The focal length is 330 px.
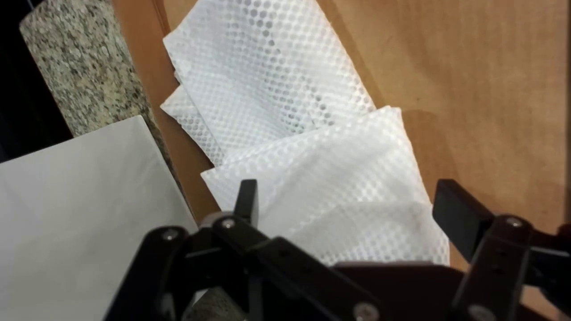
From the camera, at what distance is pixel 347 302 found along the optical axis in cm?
7.2

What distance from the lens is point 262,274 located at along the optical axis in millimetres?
91

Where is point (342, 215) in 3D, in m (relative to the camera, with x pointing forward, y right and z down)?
(0.212, 0.036, 0.035)

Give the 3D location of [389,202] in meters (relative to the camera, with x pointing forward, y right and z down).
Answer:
(0.206, 0.064, 0.026)

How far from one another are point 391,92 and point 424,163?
5.7 centimetres

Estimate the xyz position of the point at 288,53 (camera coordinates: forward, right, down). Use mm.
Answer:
(222, 1, -73)

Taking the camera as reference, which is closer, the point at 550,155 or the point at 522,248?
the point at 522,248

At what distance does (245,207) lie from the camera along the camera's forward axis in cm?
12.9

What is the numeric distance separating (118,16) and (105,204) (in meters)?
0.181

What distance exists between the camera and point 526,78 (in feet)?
0.612

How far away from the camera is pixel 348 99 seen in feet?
0.745

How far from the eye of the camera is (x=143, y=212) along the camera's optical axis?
1.178 feet

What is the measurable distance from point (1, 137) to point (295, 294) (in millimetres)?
1273

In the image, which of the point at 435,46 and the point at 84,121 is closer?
the point at 435,46

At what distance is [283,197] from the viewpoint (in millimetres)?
219

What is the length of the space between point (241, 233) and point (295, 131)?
149mm

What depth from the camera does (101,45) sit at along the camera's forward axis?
14.45 inches

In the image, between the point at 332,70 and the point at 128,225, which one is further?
the point at 128,225

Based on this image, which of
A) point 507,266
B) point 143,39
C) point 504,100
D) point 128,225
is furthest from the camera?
point 128,225

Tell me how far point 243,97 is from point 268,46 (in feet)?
0.179

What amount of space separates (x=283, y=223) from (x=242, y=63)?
119 mm

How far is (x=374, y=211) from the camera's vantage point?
0.680 ft

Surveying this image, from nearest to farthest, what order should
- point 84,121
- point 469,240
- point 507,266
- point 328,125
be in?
1. point 507,266
2. point 469,240
3. point 328,125
4. point 84,121
